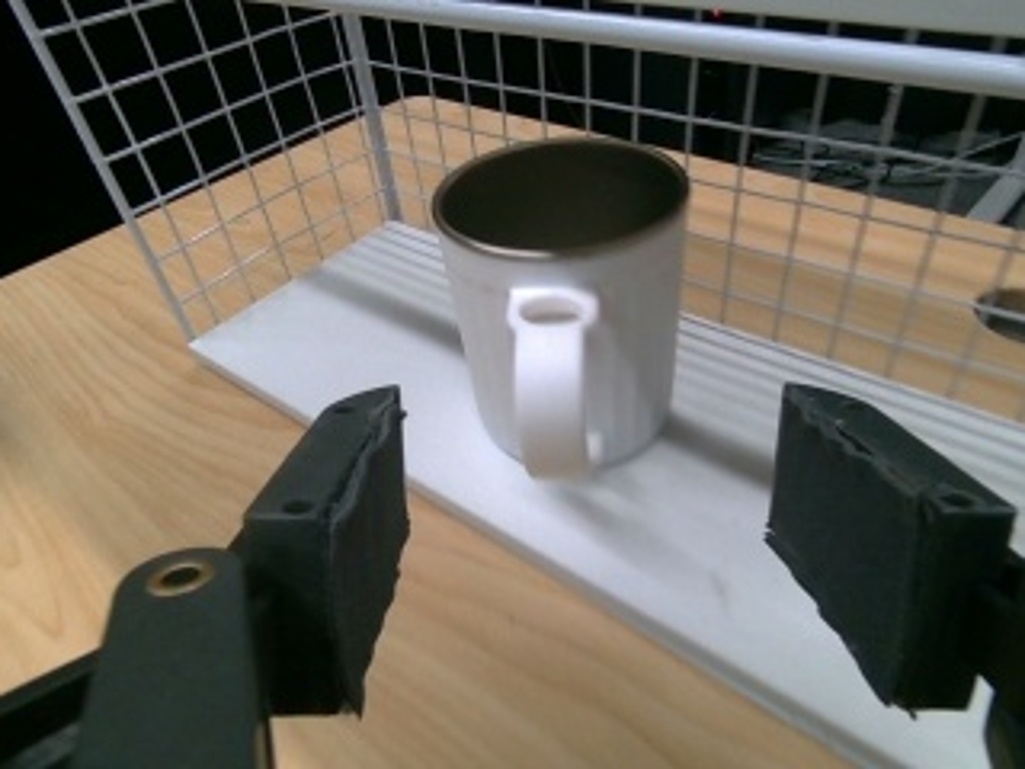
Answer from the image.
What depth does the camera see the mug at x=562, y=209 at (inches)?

11.1

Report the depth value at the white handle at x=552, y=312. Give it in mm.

210

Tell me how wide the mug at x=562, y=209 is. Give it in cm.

7.5

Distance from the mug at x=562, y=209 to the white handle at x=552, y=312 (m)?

0.087

